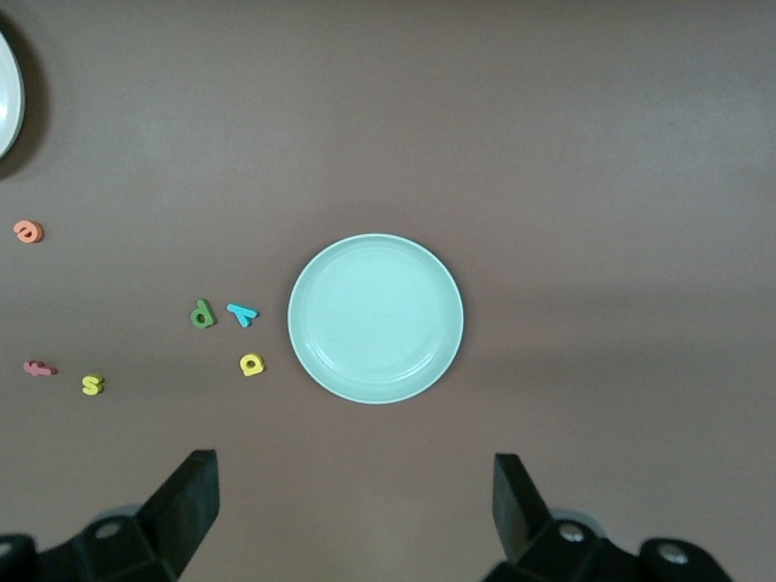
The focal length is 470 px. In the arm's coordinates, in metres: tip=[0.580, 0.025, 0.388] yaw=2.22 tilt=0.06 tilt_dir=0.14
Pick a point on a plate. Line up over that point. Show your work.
Plate: at (376, 308)
Spot straight below the gripper: (387, 289)
Gap right in the picture ~ -0.014 m
Gap up in the picture ~ -0.023 m
Picture right, in the arm's axes = (cos(yaw), sin(yaw)) = (cos(2.22), sin(2.22)) = (-0.605, 0.797)
Picture up, in the arm's axes = (-sin(yaw), cos(yaw)) = (-0.797, -0.605)
Move = gap right * picture right + gap up * picture up = -0.014 * (-0.605, 0.797) + (-0.023) * (-0.797, -0.605) = (0.027, 0.003) m
Goal = tip + move = (0.580, 0.025) + (0.027, 0.003) = (0.607, 0.028) m
Distance to move = sqrt(0.027**2 + 0.003**2) = 0.027 m
Lined up to begin with (within 0.02 m)? 0.027 >= 0.02, so no
